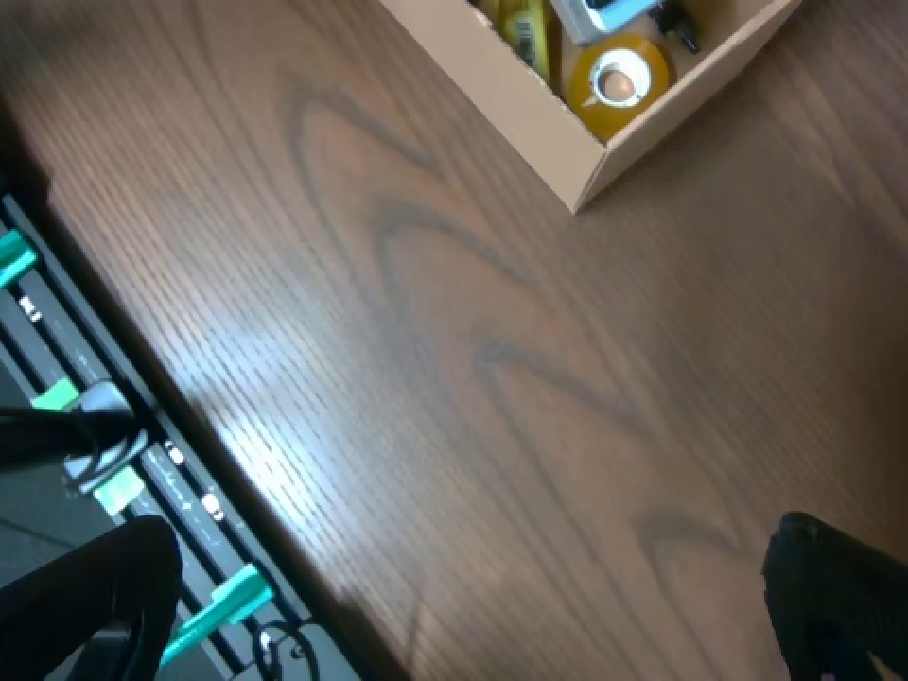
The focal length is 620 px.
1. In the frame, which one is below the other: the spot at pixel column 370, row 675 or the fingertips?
the spot at pixel column 370, row 675
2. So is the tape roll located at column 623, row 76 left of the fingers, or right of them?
right
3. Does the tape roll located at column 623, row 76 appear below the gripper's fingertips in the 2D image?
no
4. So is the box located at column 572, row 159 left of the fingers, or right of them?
right
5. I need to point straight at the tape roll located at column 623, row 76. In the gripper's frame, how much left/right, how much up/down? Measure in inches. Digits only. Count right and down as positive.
(3.6, -2.4)
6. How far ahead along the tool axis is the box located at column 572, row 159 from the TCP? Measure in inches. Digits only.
9.3
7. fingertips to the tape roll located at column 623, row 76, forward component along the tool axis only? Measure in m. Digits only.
0.315
